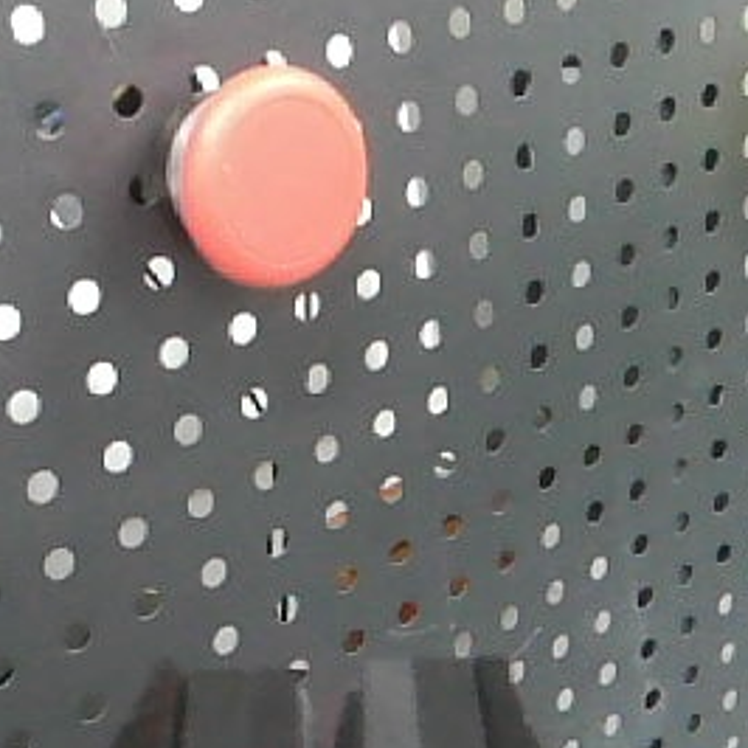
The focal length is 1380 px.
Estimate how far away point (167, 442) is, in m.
0.26
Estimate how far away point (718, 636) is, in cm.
38.4
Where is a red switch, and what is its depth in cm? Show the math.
Pixel: (265, 158)
Opposite edges: (210, 93), (335, 260)
Span in the image = √((335 - 210)² + (260 - 93)²) = 209 px
Real span ≈ 3.7 cm
Depth = focal length × real span / span in the image = 1380 × 3.7 / 209 = 24.4 cm
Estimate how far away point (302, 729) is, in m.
0.10
